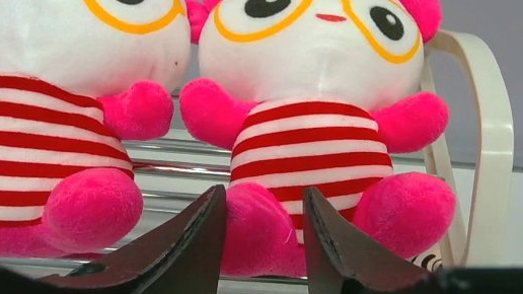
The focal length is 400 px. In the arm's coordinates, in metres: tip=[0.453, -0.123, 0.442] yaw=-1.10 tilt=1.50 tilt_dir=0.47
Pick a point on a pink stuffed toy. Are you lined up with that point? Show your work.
Pink stuffed toy: pixel (312, 52)
Going straight down, the gripper lands at: (265, 197)
Gap right in the picture ≈ 0.017 m
Gap up in the picture ≈ 0.065 m
Picture right, in the arm's axes = (cos(yaw), sin(yaw)) = (cos(-1.10), sin(-1.10)) = (0.454, -0.891)
Picture up, in the arm's axes = (-sin(yaw), cos(yaw)) = (0.891, 0.454)
Move = gap right × picture right + gap up × picture up = 0.017 × (0.454, -0.891) + 0.065 × (0.891, 0.454) = (0.066, 0.014) m
Target = tip + move = (0.453, -0.123) + (0.066, 0.014) = (0.519, -0.109) m
Length of the move = √(0.066² + 0.014²) = 0.067 m
Lined up (within 0.02 m)? 0.067 ≥ 0.02, so no
